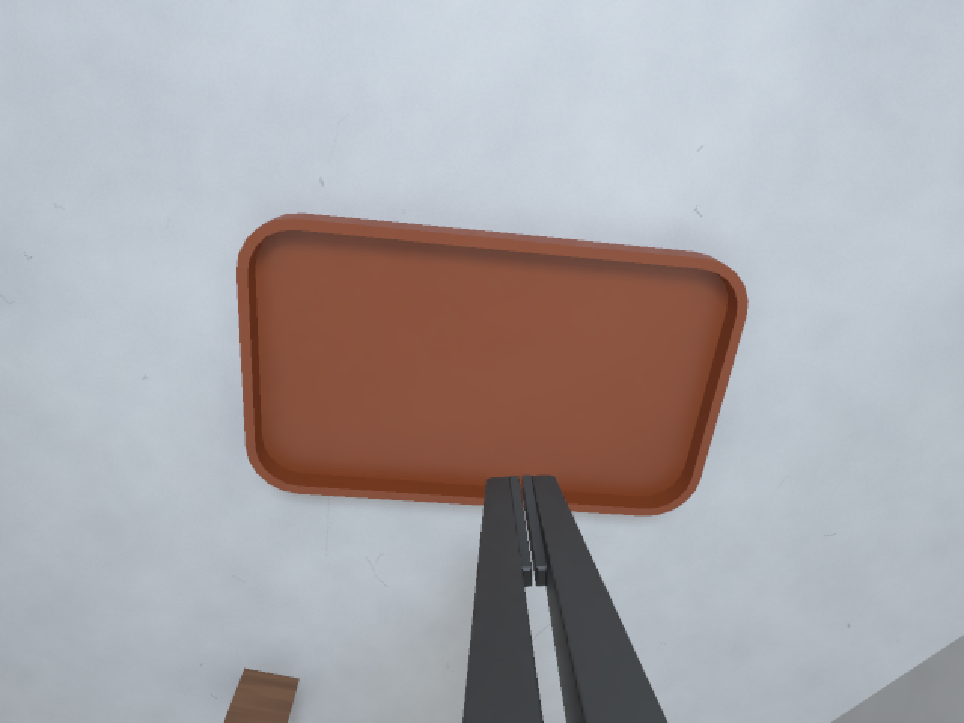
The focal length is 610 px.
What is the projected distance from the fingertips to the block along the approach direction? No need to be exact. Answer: 8 cm
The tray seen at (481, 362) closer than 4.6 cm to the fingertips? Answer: nope
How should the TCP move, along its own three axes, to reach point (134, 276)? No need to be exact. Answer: left 13 cm / up 3 cm / forward 10 cm
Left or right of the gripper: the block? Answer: left
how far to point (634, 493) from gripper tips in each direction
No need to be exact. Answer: right 6 cm / down 7 cm / forward 9 cm
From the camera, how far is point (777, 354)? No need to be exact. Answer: 25 cm
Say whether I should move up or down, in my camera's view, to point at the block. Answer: down
